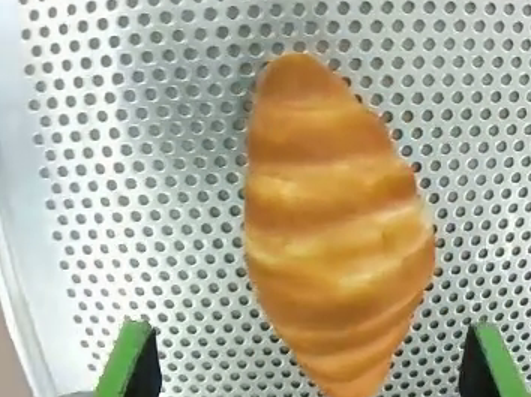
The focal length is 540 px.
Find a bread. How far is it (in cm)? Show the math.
Pixel: (341, 244)
Opposite edges: (245, 231), (432, 231)
Span in pixels = 432 - 245 = 187 px
True span ≈ 6.4 cm
Distance = focal length · true span / span in pixels = 540 · 6.4 / 187 = 18.5 cm
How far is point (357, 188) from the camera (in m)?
0.17
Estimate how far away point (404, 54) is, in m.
0.20
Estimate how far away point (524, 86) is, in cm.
20.5
